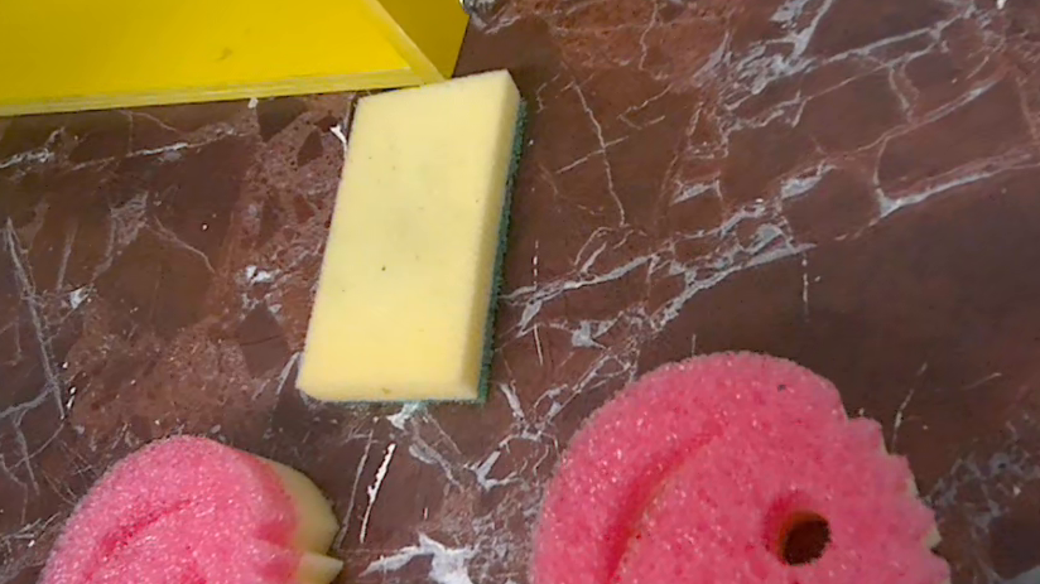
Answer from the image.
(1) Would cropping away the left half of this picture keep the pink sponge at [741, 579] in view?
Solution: yes
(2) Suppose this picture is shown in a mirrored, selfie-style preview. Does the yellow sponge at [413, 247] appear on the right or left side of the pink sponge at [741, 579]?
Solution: right
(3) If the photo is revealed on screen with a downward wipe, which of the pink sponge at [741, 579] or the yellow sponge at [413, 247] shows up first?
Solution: the yellow sponge
